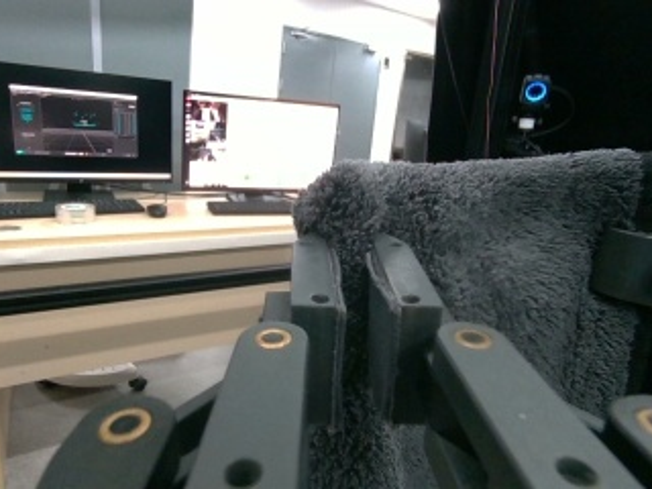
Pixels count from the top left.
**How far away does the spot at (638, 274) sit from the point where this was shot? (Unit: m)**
Estimated at 0.16 m.

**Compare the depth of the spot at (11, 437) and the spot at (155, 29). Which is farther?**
That would be the spot at (155, 29).

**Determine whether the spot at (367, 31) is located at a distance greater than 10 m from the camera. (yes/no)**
No

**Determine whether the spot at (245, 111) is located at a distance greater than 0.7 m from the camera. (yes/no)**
Yes

